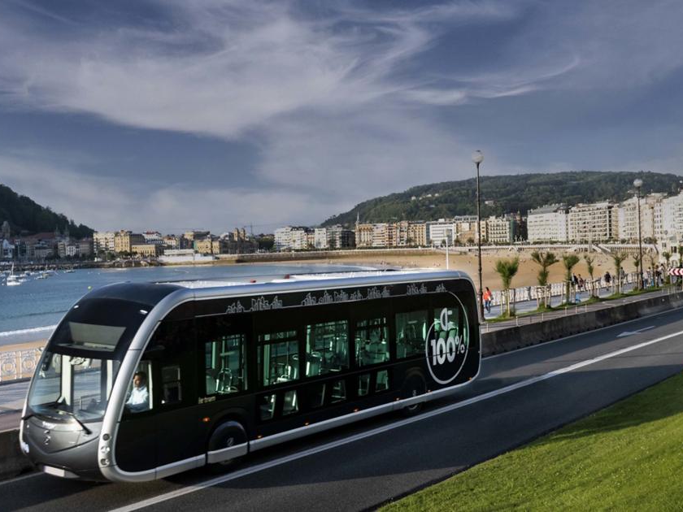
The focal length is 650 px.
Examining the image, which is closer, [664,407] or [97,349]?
[97,349]

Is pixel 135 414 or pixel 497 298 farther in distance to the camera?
pixel 497 298

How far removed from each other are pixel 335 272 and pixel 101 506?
237 inches

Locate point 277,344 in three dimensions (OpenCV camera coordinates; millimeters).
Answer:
(-1025, 1433, 10676)

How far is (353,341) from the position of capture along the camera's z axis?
38.9 feet

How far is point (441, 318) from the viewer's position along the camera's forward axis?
540 inches

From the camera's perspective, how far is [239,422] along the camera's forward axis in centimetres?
1023

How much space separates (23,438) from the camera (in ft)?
31.3

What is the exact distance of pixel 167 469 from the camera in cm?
932

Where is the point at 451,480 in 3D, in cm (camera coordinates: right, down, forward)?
(155, 316, 908)

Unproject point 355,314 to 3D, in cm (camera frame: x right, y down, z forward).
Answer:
(27, 108, 1193)

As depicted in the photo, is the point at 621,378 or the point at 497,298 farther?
the point at 497,298

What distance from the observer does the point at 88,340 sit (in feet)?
30.5

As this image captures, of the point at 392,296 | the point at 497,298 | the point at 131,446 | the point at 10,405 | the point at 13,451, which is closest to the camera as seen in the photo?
the point at 131,446

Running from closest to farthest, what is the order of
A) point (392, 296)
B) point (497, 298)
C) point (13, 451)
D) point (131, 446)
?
point (131, 446), point (13, 451), point (392, 296), point (497, 298)

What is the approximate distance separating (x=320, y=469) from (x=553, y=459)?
3568mm

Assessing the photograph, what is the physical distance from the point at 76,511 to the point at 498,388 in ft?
33.4

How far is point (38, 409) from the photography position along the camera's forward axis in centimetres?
940

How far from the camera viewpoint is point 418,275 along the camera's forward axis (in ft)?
44.0

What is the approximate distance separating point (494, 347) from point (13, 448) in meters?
15.5

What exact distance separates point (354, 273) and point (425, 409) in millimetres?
3502

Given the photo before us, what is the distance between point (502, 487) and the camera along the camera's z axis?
852 centimetres

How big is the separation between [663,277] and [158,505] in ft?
176
